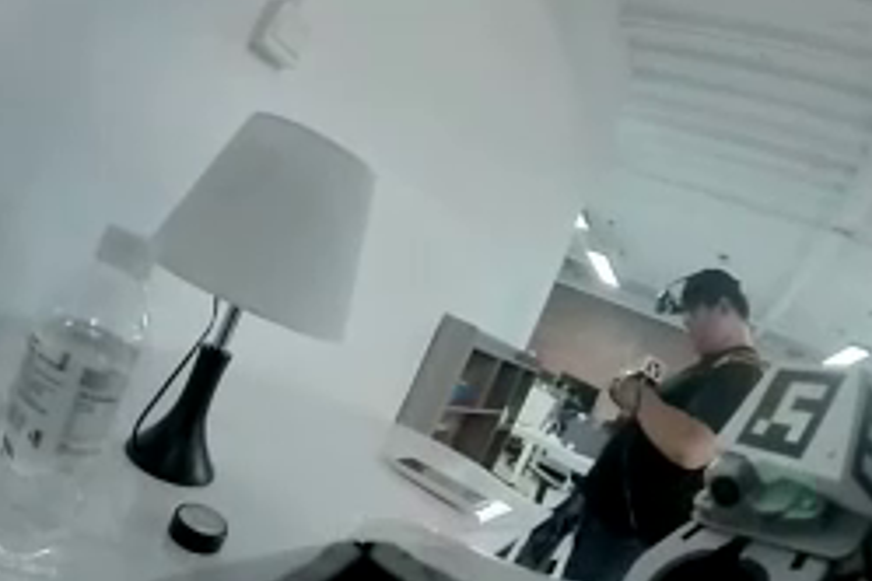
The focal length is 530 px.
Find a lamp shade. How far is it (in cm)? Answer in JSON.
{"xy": [271, 229], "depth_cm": 44.4}
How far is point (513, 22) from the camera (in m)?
1.408
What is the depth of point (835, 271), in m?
3.043
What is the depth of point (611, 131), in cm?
244.7
